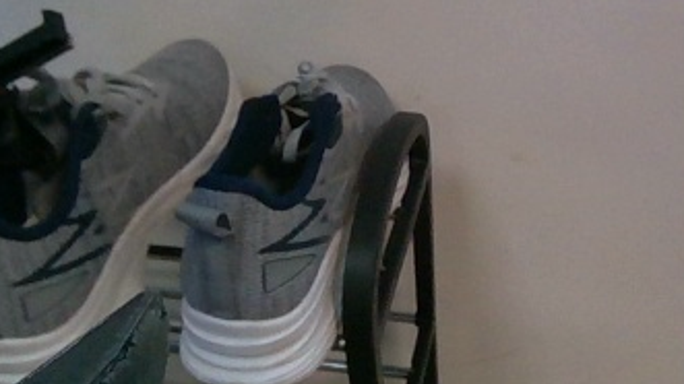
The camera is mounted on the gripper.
How far away along the pointing direction is the grey sneaker at [32, 277] from the gripper fingertips?

around 0.234 m

Is the target, the grey sneaker at [32, 277], left or right of where the fingers are?

left

